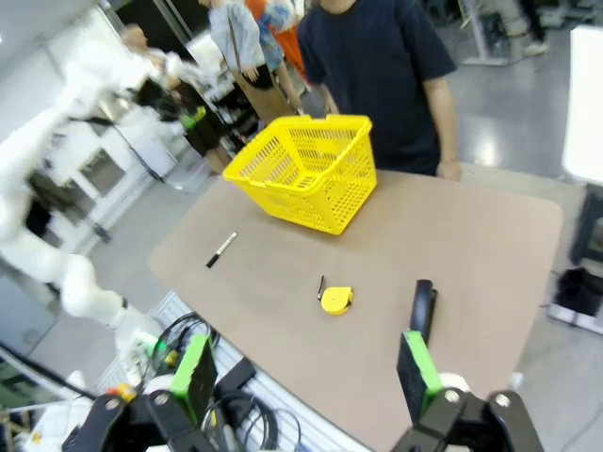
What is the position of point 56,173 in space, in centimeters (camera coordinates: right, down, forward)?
(-323.1, -77.2, 361.7)

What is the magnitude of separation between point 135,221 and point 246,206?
3507 mm

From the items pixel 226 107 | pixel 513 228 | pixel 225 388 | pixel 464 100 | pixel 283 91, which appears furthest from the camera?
pixel 226 107

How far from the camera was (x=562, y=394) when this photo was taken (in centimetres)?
96.1

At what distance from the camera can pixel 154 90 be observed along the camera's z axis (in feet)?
2.226

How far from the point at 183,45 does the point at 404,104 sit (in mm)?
3765

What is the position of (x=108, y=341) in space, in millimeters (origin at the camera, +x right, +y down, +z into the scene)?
(-1722, 971, 2598)

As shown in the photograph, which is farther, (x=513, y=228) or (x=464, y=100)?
(x=464, y=100)

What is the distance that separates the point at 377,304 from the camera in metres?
0.646

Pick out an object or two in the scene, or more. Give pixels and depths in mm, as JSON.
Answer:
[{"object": "tape measure", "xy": [336, 299], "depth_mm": 670}, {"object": "stapler", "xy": [423, 305], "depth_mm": 543}]

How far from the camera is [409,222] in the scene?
2.432 ft

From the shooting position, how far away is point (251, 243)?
95.7 centimetres

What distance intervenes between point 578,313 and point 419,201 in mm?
1053

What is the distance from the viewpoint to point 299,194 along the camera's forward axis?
0.700m

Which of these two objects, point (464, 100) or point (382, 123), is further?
point (464, 100)

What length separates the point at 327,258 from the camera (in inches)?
31.04

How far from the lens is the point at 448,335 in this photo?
21.14 inches

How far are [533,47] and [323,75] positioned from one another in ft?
10.242
